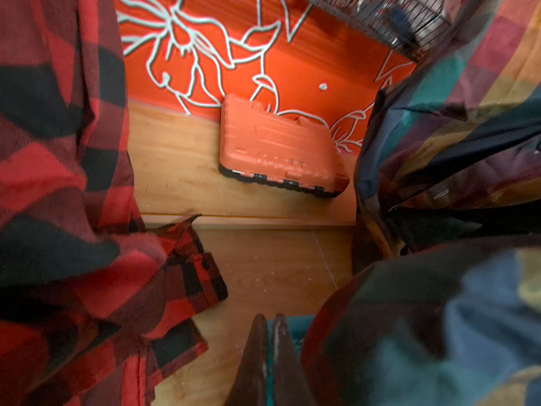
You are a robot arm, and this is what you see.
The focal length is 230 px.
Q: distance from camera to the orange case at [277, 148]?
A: 0.437 metres.
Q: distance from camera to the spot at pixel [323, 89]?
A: 0.523 metres.
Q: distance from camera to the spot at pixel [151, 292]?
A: 0.146 metres.
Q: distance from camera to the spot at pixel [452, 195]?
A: 0.295 metres.
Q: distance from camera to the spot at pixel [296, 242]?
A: 0.399 metres.
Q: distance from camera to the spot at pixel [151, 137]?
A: 0.404 metres.
